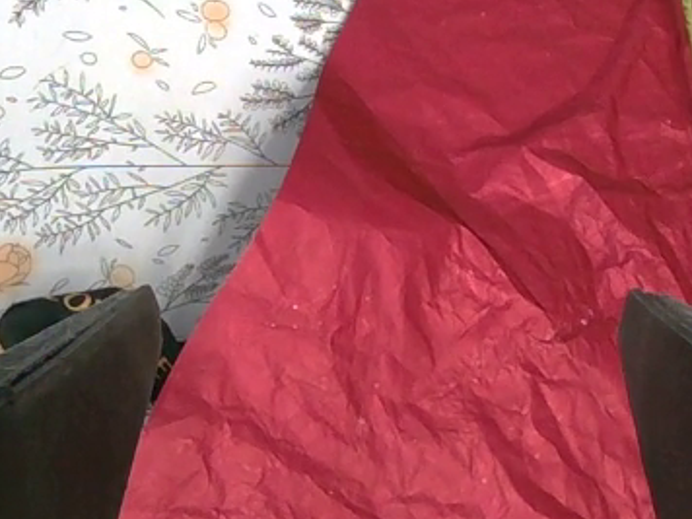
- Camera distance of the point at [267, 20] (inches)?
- Around 15.5in.
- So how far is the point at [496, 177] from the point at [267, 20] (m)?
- That's roughly 0.134m.
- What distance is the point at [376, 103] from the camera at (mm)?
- 396mm.
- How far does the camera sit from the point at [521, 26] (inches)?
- It's 17.0in away.
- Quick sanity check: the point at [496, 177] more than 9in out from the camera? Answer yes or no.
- Yes.
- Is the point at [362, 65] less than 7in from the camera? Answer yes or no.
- No.
